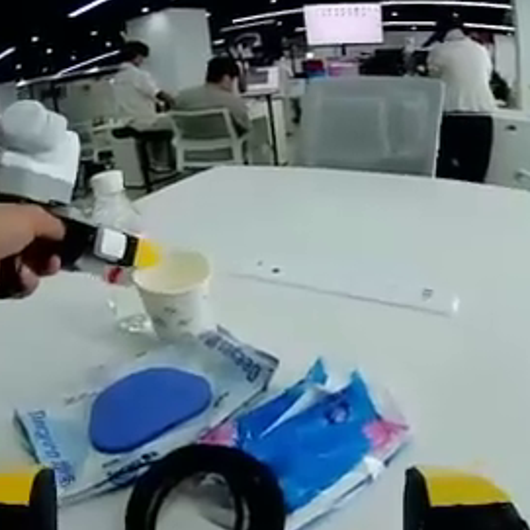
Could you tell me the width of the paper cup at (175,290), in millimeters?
About 68 mm, judging by the image.
